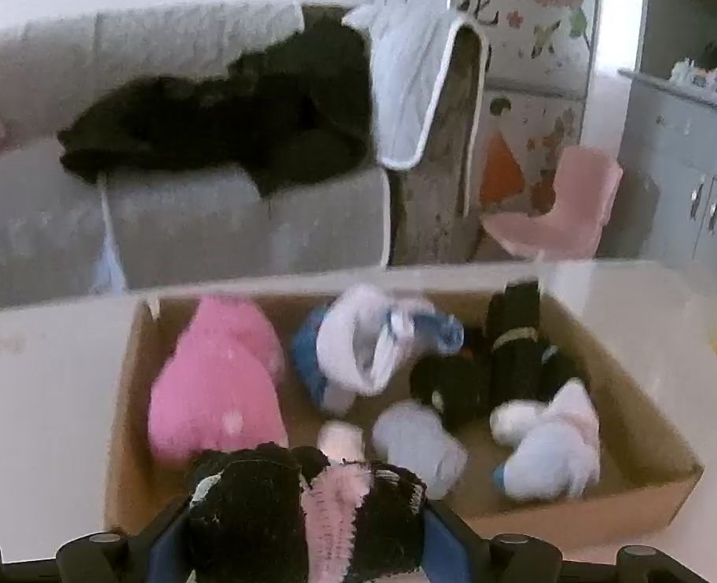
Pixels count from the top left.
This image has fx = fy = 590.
Give me the depth of point [245, 244]. Use millimetres.
=> 1177 mm.
How far does point [700, 31] lie from the point of view of this shot? Use millimetres.
=> 1390 mm.
Are the camera and point [366, 304] separated by more than 500 mm?
=> No.
how far away is point [251, 308] from the camera in this shot
Use millimetres.
=> 377 mm.
Depth estimate for point [580, 184], please. Use millimetres.
=> 1500 mm.
How far is point [542, 463] from me, looking through this camera? Use millimetres.
=> 308 mm.
What is the Euclidean distance between point [542, 463] and point [251, 308]? Use millimetres.
=> 202 mm.
